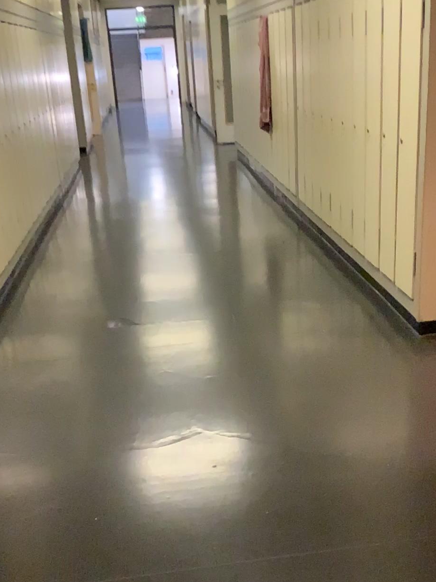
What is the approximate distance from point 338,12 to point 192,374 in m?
2.65

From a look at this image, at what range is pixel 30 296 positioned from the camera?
501 centimetres

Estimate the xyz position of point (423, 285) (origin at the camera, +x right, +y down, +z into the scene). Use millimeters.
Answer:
(1057, -26, 3843)

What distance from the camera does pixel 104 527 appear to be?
248 cm

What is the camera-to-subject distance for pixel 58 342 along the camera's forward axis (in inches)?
165

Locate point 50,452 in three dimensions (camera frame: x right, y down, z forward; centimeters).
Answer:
(-67, 65, 301)

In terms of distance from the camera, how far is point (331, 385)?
343cm

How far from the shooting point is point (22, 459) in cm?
297

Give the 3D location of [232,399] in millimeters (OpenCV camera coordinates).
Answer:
(64, 489, 3365)

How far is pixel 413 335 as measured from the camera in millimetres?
3928

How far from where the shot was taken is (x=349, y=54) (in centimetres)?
475

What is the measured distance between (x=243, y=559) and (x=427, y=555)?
0.56 m

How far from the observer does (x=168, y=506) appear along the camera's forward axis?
8.45 feet

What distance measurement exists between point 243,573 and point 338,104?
3590 mm

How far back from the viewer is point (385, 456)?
279 cm
